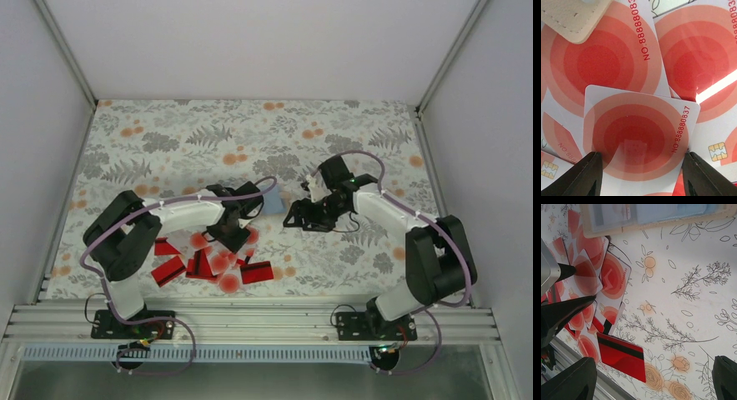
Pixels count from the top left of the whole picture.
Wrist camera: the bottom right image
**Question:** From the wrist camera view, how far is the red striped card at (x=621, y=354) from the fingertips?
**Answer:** about 154 millimetres

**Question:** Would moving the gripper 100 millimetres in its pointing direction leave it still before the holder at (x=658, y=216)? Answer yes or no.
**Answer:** no

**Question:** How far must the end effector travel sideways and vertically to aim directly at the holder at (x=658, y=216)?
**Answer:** 0 millimetres to the right and 74 millimetres up

